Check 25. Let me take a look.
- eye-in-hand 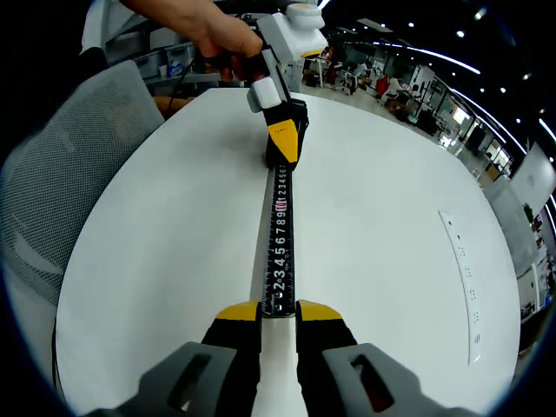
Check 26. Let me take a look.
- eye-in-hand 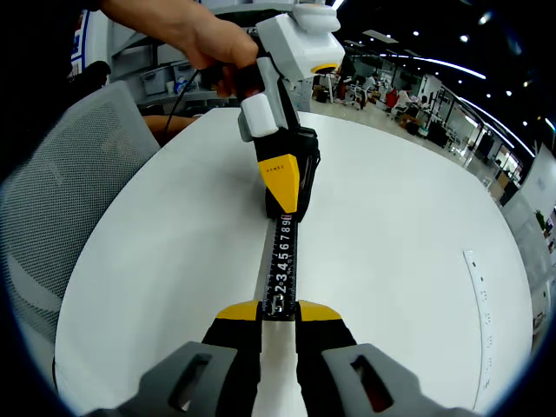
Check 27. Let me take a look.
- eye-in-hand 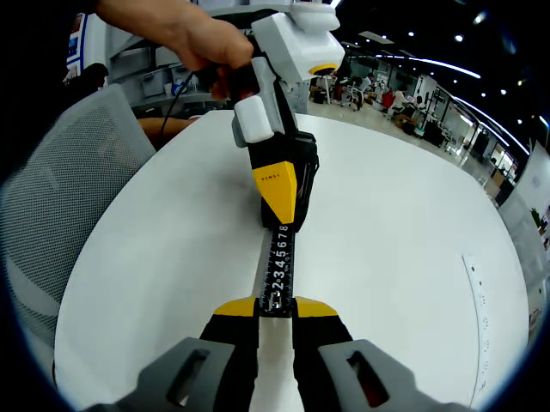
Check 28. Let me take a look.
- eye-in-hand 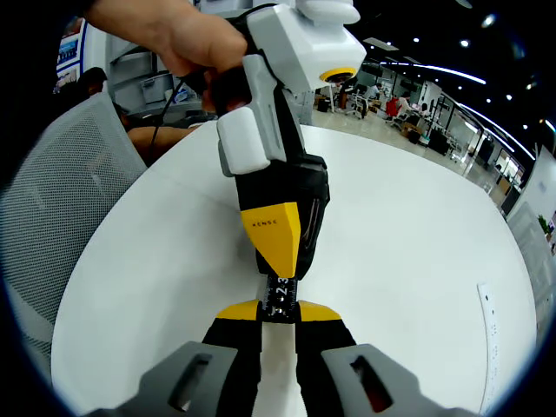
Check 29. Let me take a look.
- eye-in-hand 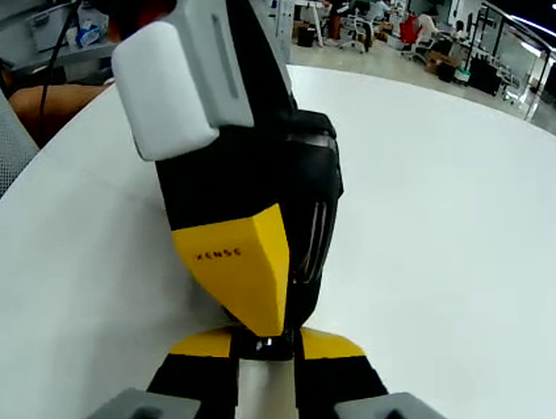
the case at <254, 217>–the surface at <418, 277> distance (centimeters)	13.8
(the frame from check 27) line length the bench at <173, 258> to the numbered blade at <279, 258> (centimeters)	10.7
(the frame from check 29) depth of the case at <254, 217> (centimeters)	6.9
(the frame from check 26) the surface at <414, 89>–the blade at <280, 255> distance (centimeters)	633.3
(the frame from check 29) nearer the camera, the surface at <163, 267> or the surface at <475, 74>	surface at <163, 267>
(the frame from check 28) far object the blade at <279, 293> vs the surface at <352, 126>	surface at <352, 126>
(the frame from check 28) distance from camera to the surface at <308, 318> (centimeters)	8.1
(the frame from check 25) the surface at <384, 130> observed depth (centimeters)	43.8
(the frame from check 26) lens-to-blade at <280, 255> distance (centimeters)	14.8
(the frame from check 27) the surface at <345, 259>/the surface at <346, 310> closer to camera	surface at <346, 310>
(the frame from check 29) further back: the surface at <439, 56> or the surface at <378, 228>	surface at <439, 56>
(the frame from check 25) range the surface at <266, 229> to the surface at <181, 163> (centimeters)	16.6
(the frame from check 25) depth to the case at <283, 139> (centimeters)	19.4
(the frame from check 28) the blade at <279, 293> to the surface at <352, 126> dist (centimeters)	373.0
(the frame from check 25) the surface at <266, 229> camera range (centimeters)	18.6
